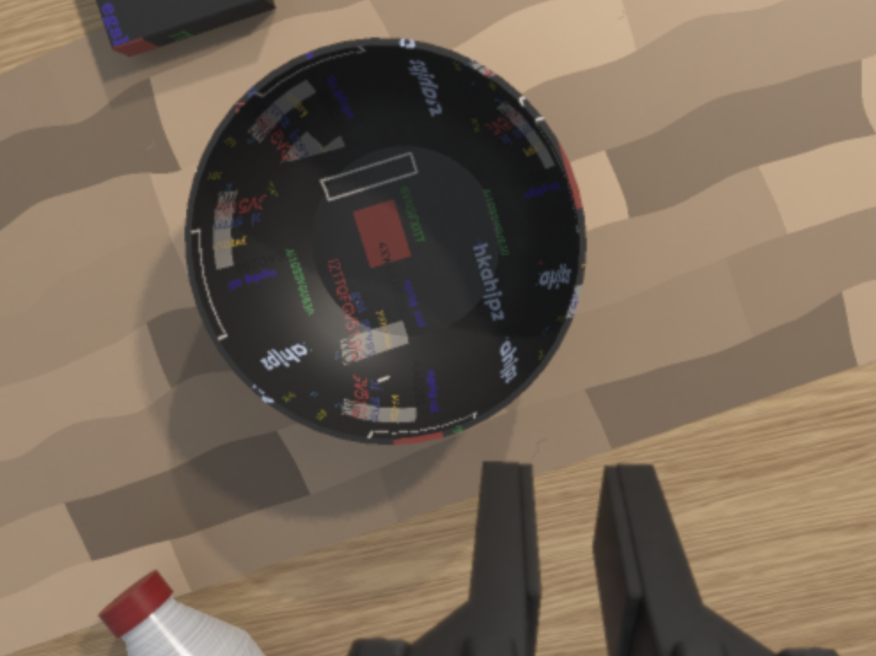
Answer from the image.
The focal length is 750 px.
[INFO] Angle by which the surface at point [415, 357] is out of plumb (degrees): 50
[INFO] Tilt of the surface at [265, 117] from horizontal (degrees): 77
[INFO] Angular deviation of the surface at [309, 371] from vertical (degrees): 28
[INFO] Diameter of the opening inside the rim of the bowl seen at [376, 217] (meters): 0.147
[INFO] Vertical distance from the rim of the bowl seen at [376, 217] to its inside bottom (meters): 0.059
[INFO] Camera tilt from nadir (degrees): 11
